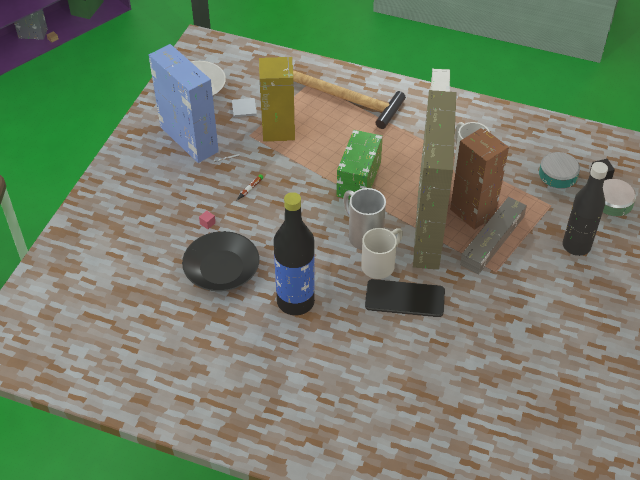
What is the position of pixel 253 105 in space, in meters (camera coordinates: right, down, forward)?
(-0.156, -0.315, 2.416)

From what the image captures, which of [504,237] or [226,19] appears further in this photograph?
[226,19]

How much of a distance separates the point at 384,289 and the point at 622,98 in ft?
6.658

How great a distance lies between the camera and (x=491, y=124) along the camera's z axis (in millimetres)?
2384

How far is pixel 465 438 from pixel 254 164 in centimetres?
80.0

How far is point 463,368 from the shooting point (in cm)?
195.5

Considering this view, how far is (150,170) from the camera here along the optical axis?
229.0 centimetres

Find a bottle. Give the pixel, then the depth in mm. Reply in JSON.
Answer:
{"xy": [586, 213], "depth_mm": 2034}

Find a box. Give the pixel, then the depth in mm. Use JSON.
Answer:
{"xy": [478, 177], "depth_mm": 2067}

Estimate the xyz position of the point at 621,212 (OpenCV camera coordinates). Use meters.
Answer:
(0.639, -0.058, 2.187)

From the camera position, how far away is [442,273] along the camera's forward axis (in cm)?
210.3

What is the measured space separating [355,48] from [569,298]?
2076 mm

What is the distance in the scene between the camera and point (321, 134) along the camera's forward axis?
236.2cm

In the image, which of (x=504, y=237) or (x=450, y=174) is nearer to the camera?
(x=450, y=174)

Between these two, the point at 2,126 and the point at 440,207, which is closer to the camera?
the point at 440,207

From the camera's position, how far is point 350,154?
220.3 cm

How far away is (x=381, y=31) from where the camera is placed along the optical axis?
3988 millimetres

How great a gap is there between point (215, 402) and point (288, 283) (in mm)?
261

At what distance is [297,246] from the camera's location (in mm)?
1885
